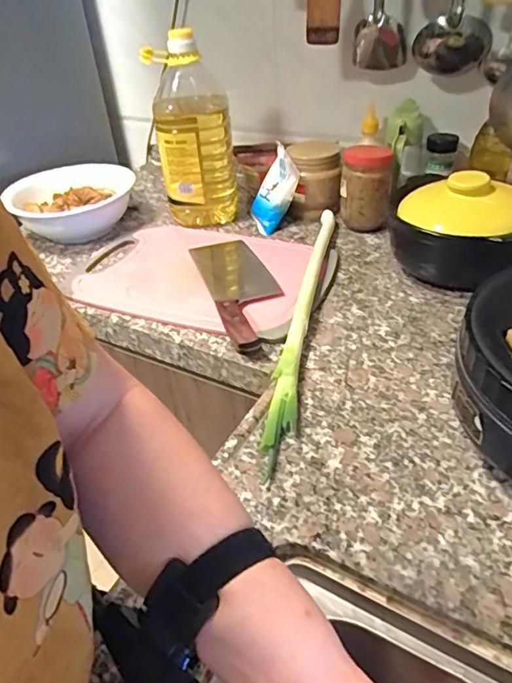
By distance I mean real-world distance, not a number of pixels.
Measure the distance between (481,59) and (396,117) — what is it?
165 millimetres

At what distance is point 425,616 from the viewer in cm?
41.3

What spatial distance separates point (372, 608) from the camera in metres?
0.435

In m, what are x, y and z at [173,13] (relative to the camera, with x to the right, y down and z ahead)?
(-0.178, -0.704, 1.097)

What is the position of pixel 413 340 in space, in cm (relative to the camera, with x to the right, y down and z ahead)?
(20.8, -0.1, 67.6)

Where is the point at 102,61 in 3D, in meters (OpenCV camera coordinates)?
(-0.379, -0.691, 1.261)

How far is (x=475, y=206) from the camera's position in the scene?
72.9 cm

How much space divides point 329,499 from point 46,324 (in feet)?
1.074

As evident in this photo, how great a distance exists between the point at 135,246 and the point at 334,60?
51.5 cm

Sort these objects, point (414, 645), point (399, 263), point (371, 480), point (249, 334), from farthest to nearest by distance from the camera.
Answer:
point (399, 263) > point (249, 334) > point (371, 480) > point (414, 645)

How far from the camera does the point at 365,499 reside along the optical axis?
486 millimetres

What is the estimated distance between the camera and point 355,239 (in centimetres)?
91.4

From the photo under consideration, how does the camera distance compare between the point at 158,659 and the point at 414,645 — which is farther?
the point at 414,645

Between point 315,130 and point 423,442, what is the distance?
2.528 ft

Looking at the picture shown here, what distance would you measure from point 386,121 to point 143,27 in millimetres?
609

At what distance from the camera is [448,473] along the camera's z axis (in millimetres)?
504

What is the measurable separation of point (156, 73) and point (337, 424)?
1.003m

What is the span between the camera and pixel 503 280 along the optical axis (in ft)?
1.817

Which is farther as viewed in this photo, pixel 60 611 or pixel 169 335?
pixel 169 335

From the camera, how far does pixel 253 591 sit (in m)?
0.271

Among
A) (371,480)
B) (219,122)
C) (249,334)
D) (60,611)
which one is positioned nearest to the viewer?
(60,611)

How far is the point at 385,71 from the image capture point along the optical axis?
97.9 cm

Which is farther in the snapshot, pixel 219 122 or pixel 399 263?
pixel 219 122
